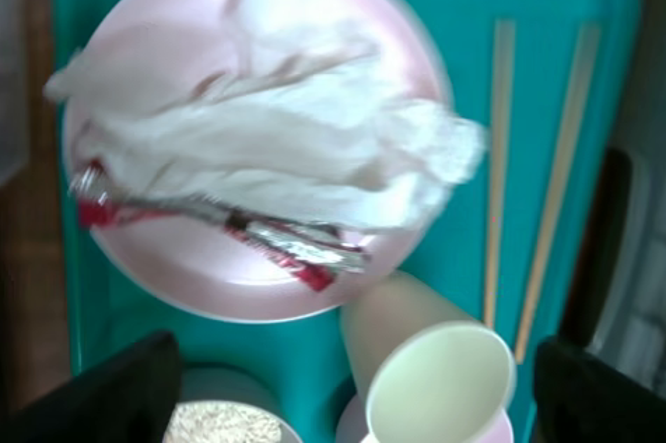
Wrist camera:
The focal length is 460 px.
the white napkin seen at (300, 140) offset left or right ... left 31 mm
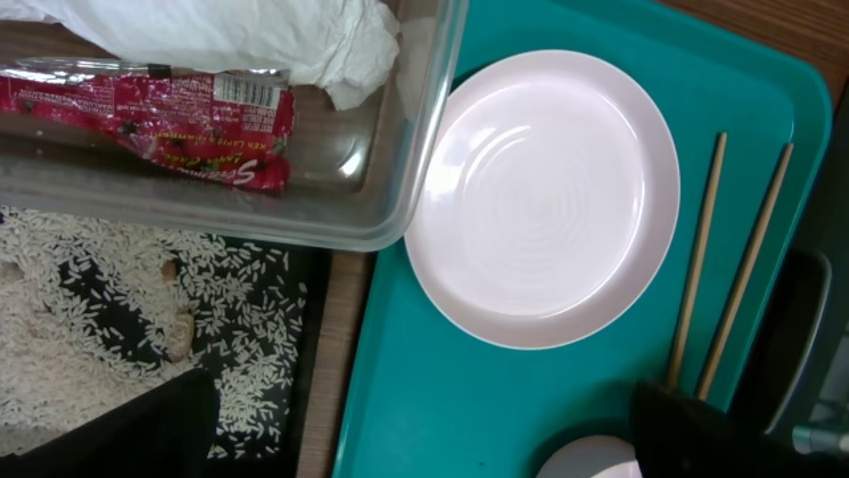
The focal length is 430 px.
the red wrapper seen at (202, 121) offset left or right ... left 117 mm
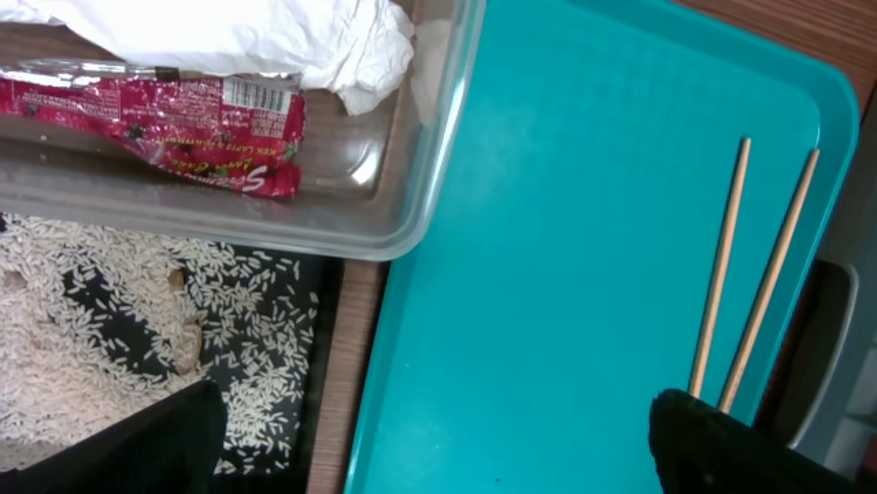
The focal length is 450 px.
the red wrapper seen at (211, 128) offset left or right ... left 116 mm
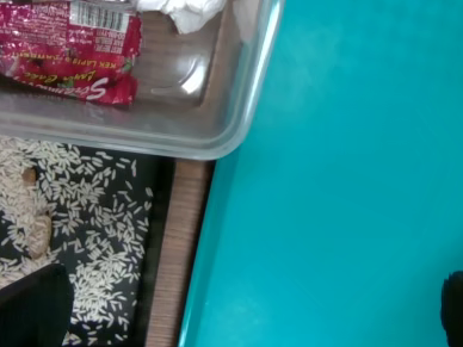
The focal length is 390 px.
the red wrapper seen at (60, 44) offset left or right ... left 116 mm
